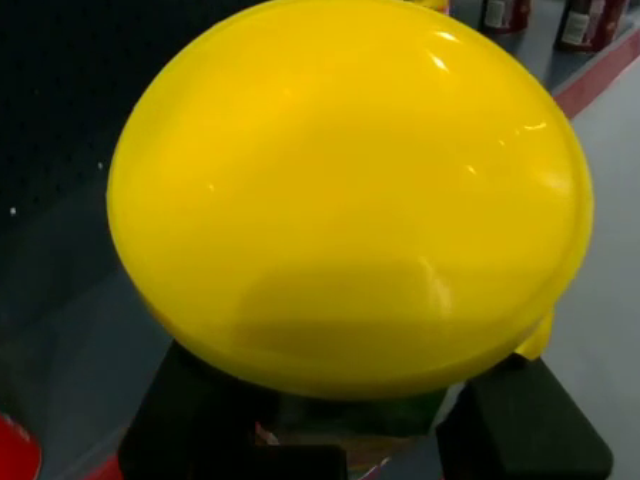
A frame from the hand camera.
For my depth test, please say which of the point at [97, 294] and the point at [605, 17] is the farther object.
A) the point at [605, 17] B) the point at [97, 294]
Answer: A
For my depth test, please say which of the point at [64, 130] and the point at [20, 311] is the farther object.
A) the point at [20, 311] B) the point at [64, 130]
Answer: B
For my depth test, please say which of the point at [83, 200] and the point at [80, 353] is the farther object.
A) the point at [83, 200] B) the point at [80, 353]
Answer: A
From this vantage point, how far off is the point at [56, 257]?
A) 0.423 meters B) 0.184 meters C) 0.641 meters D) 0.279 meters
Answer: A
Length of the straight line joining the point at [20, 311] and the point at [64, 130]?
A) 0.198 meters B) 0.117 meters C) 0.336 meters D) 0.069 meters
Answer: A
